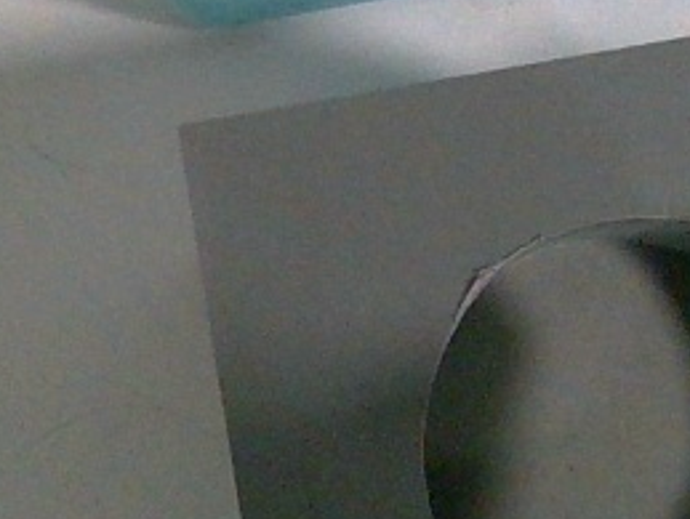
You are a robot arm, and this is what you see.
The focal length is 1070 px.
How much further away from here is the point at (355, 89) than the round-recessed gray cube located at (337, 270)?
8.6 cm
How much further away from here is the point at (62, 256) than the point at (291, 512)?
8.3 cm
Give me the range from the camera to the point at (640, 240).
12.3 cm
Depth-wise, the point at (534, 169) or the point at (289, 81): which comes first?
the point at (534, 169)
